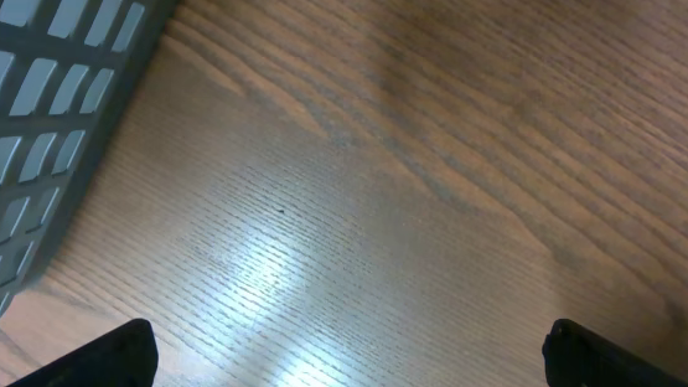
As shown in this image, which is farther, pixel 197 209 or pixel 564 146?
pixel 197 209

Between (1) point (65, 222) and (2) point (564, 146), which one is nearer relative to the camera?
(2) point (564, 146)

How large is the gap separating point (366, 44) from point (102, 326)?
0.871ft

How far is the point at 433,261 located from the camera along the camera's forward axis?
0.260 meters

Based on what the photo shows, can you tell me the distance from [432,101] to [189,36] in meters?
0.156

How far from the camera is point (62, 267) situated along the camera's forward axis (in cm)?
28.0

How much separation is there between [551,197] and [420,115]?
0.096 metres

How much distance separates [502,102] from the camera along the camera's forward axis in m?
0.244

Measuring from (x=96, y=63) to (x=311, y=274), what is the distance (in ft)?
0.553

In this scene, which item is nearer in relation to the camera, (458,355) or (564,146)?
(564,146)

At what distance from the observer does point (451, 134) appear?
0.815 ft

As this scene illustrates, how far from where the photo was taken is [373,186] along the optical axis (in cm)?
25.6

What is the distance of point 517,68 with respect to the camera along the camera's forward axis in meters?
0.241

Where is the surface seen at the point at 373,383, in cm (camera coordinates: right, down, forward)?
(2.1, 13.2, 27.5)

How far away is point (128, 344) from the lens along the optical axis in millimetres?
84

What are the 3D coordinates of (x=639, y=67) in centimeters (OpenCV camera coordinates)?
(17.4, -7.4, 23.6)

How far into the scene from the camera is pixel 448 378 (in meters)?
0.271

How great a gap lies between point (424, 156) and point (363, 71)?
0.211 ft

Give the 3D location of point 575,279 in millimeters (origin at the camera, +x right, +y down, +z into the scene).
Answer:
(149, 55, 255)

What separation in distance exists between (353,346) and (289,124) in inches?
6.07

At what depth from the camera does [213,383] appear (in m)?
0.284
